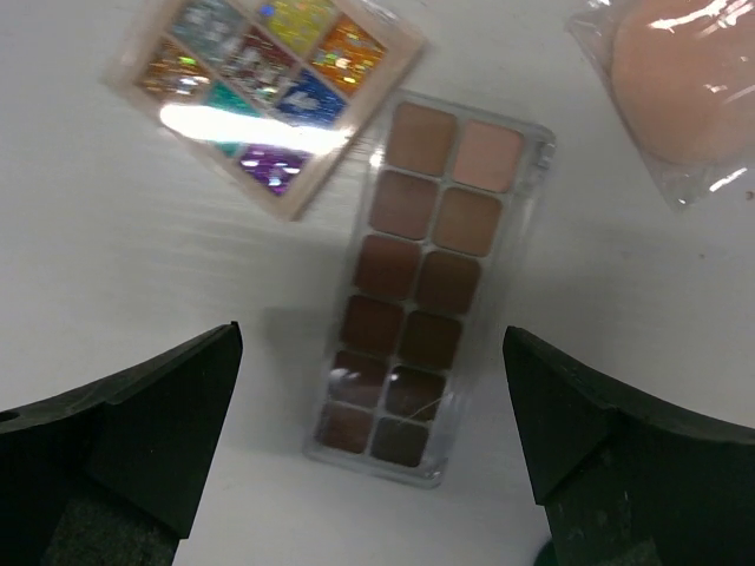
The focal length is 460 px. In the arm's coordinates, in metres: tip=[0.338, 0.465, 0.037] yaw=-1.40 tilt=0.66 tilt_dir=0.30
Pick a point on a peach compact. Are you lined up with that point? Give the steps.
Peach compact: at (690, 89)
Going straight down, the gripper lands at: (375, 324)
Error right in the picture ≈ 0.094 m
Error up in the picture ≈ 0.077 m
Picture right, in the arm's axes = (cos(yaw), sin(yaw)) = (cos(-1.40), sin(-1.40)) = (0.170, -0.985)
Picture up, in the arm's axes = (-sin(yaw), cos(yaw)) = (0.985, 0.170)
Move = error right × picture right + error up × picture up = 0.094 × (0.170, -0.985) + 0.077 × (0.985, 0.170) = (0.092, -0.080) m
New position = tip + move = (0.338, 0.465) + (0.092, -0.080) = (0.430, 0.385) m
Distance to move = √(0.092² + (-0.080)²) = 0.122 m
Lined up (within 0.02 m)? 0.122 ≥ 0.02, so no
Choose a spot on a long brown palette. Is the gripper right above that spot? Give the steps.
Long brown palette: at (419, 342)
Going straight down, the gripper lands at: (375, 324)
Error right in the picture ≈ 0.016 m
Error up in the picture ≈ -0.007 m
Picture right, in the arm's axes = (cos(yaw), sin(yaw)) = (cos(-1.40), sin(-1.40)) = (0.170, -0.985)
Picture up, in the arm's axes = (-sin(yaw), cos(yaw)) = (0.985, 0.170)
Move = error right × picture right + error up × picture up = 0.016 × (0.170, -0.985) + (-0.007) × (0.985, 0.170) = (-0.004, -0.017) m
New position = tip + move = (0.338, 0.465) + (-0.004, -0.017) = (0.334, 0.448) m
Distance to move = √((-0.004)² + (-0.017)²) = 0.017 m
Lined up (within 0.02 m)? 0.017 < 0.02, so yes
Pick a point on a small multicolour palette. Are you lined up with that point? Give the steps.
Small multicolour palette: at (266, 100)
Going straight down, the gripper lands at: (375, 324)
Error right in the picture ≈ -0.034 m
Error up in the picture ≈ 0.075 m
Picture right, in the arm's axes = (cos(yaw), sin(yaw)) = (cos(-1.40), sin(-1.40)) = (0.170, -0.985)
Picture up, in the arm's axes = (-sin(yaw), cos(yaw)) = (0.985, 0.170)
Move = error right × picture right + error up × picture up = -0.034 × (0.170, -0.985) + 0.075 × (0.985, 0.170) = (0.068, 0.046) m
New position = tip + move = (0.338, 0.465) + (0.068, 0.046) = (0.406, 0.511) m
Distance to move = √(0.068² + 0.046²) = 0.082 m
Lined up (within 0.02 m)? 0.082 ≥ 0.02, so no
